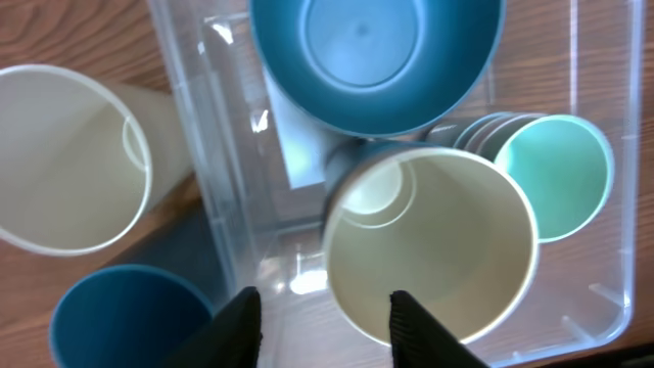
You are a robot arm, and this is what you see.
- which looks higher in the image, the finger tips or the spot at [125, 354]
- The finger tips.
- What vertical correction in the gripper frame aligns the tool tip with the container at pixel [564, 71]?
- Up by 3.0 cm.
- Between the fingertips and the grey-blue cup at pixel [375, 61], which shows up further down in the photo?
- The fingertips.
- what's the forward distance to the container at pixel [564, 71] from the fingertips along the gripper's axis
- Around 27.6 cm.
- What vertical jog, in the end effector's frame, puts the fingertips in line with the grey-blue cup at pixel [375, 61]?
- Up by 4.2 cm.
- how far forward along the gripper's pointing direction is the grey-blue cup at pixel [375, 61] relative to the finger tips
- Around 23.1 cm.
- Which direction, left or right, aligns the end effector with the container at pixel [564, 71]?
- Right.
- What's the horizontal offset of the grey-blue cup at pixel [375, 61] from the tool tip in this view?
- Right by 4.1 cm.
